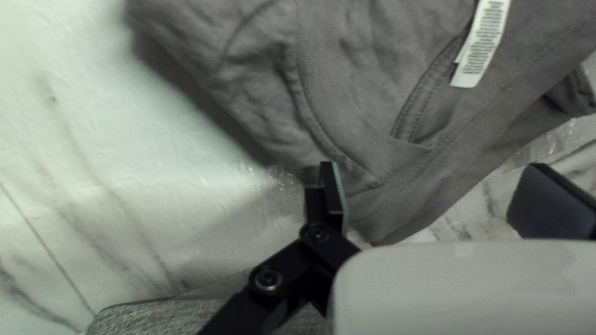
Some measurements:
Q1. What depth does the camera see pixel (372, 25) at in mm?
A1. 137 millimeters.

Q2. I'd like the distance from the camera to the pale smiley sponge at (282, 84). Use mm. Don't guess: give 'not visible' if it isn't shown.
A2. not visible

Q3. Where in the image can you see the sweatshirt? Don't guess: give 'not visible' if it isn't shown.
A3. (372, 118)

